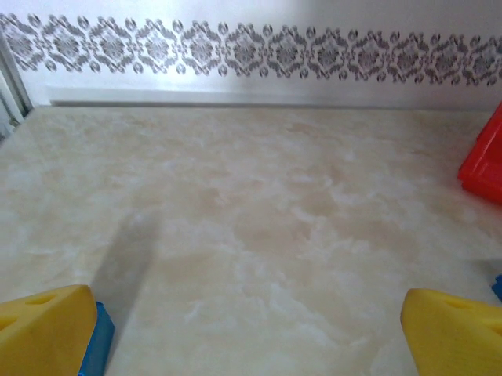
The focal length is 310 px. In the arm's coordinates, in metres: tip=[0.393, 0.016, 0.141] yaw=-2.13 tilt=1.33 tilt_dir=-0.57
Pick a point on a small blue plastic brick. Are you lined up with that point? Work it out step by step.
Small blue plastic brick: pixel (497, 287)
Going straight down, the gripper lands: below the image
Offset right in the image ≈ 0.210 m
Offset up in the image ≈ 0.091 m
Image right, in the arm's axes = (cos(yaw), sin(yaw)) = (cos(-2.13), sin(-2.13)) = (-0.531, -0.848)
Image up, in the arm's axes = (-sin(yaw), cos(yaw)) = (0.848, -0.531)
Move = offset right × image right + offset up × image up = 0.210 × (-0.531, -0.848) + 0.091 × (0.848, -0.531) = (-0.034, -0.226) m
Target = tip + move = (0.393, 0.016) + (-0.034, -0.226) = (0.359, -0.210) m
Length of the move = √((-0.034)² + (-0.226)²) = 0.229 m
Lined up (within 0.02 m)? 0.229 ≥ 0.02, so no
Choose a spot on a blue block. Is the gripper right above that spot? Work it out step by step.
Blue block: pixel (96, 350)
Going straight down, the gripper lands: below the image
Offset right in the image ≈ -0.083 m
Offset up in the image ≈ 0.029 m
Image right, in the arm's axes = (cos(yaw), sin(yaw)) = (cos(-2.13), sin(-2.13)) = (-0.531, -0.848)
Image up, in the arm's axes = (-sin(yaw), cos(yaw)) = (0.848, -0.531)
Move = offset right × image right + offset up × image up = -0.083 × (-0.531, -0.848) + 0.029 × (0.848, -0.531) = (0.069, 0.055) m
Target = tip + move = (0.393, 0.016) + (0.069, 0.055) = (0.462, 0.071) m
Length of the move = √(0.069² + 0.055²) = 0.088 m
Lined up (within 0.02 m)? 0.088 ≥ 0.02, so no
